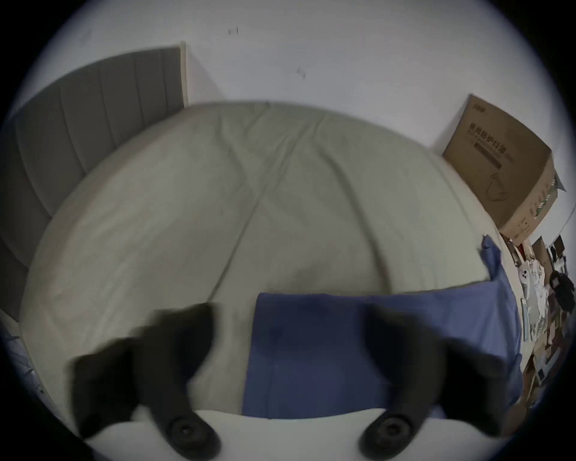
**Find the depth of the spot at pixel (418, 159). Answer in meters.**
0.444 meters

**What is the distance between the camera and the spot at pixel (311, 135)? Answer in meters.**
0.364 meters

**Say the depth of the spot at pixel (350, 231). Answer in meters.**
0.193 meters

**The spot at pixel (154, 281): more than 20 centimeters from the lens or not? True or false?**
false

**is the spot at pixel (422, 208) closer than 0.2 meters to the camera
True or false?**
false

